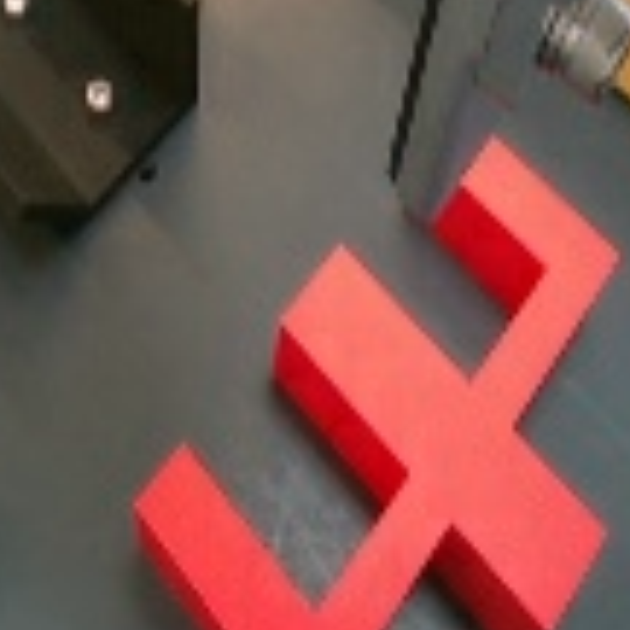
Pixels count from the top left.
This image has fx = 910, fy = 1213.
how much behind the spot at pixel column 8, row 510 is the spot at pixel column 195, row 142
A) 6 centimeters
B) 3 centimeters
A

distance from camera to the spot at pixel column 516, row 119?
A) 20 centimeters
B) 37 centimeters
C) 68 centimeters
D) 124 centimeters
B

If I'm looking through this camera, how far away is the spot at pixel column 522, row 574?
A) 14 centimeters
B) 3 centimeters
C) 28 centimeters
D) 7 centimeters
C

